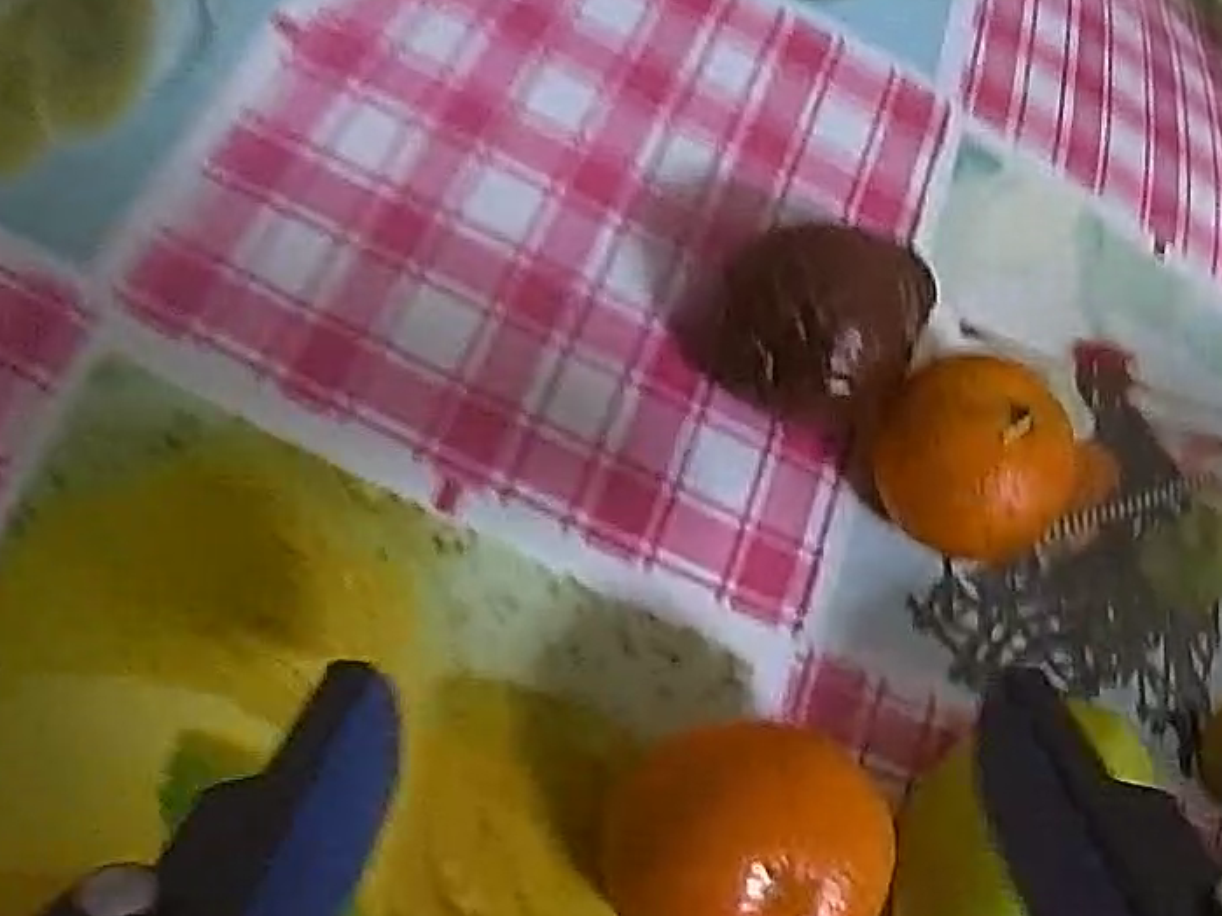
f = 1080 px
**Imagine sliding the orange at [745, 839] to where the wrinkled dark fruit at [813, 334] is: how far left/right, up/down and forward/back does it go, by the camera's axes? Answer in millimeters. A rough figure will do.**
right: 12, then up: 64, then forward: 35

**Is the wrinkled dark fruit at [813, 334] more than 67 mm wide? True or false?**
false

